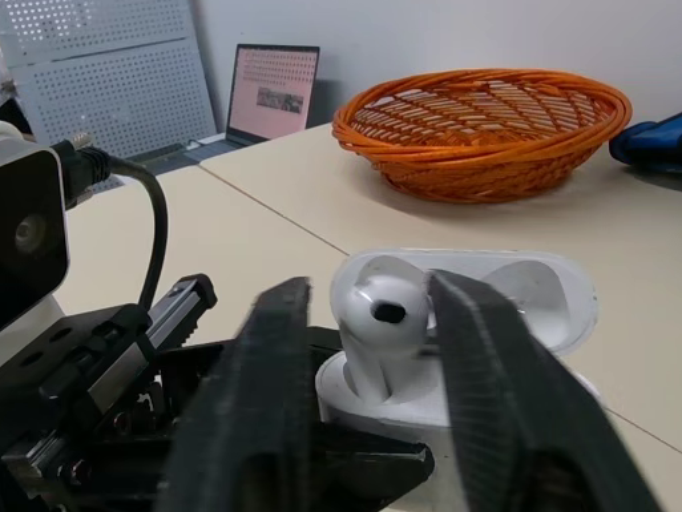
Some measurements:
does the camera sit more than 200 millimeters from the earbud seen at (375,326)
no
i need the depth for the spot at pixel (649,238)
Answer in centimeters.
42.7 centimeters
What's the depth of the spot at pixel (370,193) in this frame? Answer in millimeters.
549 millimeters
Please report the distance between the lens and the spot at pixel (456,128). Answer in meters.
0.643 meters
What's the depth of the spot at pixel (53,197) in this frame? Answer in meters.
0.129 meters
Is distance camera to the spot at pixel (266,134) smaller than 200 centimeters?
yes
